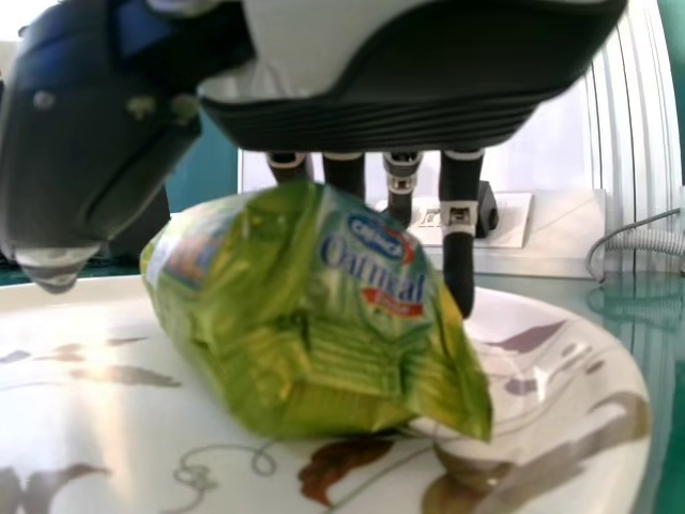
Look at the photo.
[request] Point (617, 139) vs point (439, 361): how much deeper into the scene is the first in centimeters?
[reply] 35.8 cm.
[request] How far off is point (640, 382) from whoever took this picture in centimeters?
[reply] 6.3 cm.
[request] How far back from the lens is point (592, 305) in centimeters?
[reply] 25.5 cm.
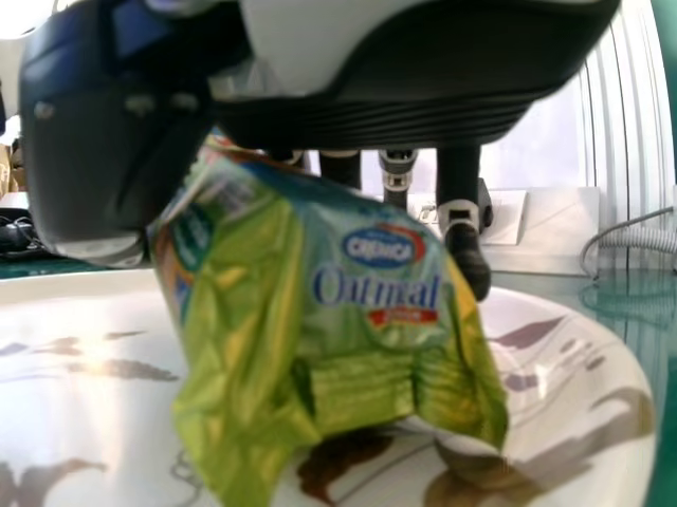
[request] How far off is point (153, 281) from whoever took this picture in centimeters?
[reply] 26.2 cm.
[request] How far back from the lens is point (639, 222) in centimeters?
[reply] 40.0 cm.
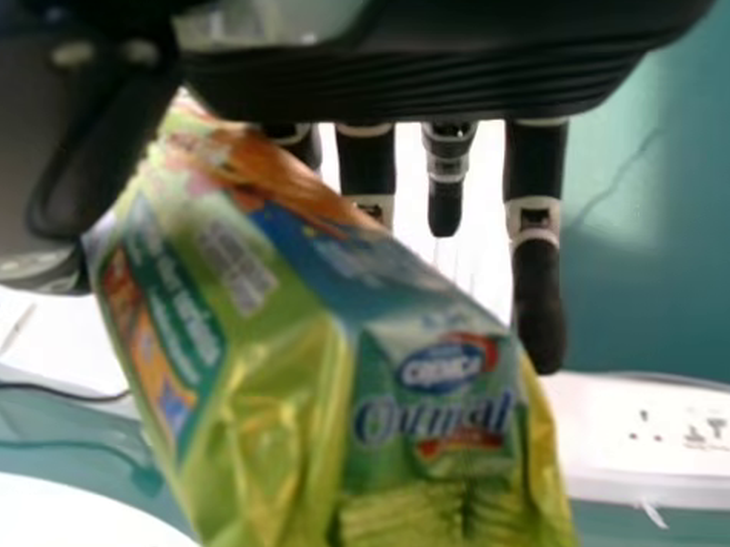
[request] How far off is point (590, 535) from whoever took this picture in centimeters?
[reply] 39.1 cm.
[request] How far back from the lens is point (669, 297) in centimeters?
[reply] 53.4 cm.
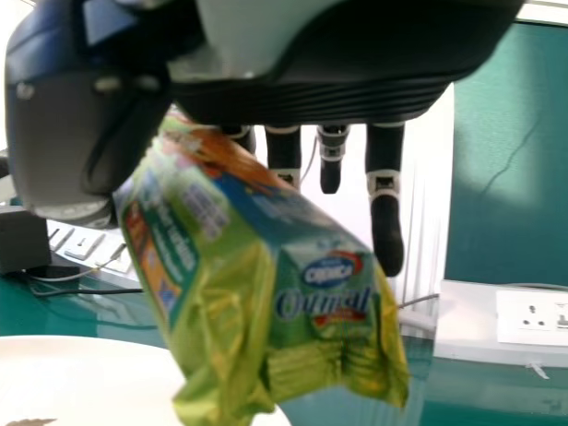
[request] How far off is point (93, 274) from whoever took this picture in centimeters?
[reply] 68.8 cm.
[request] How far back from the lens is point (17, 388) in centimeters?
[reply] 20.3 cm.
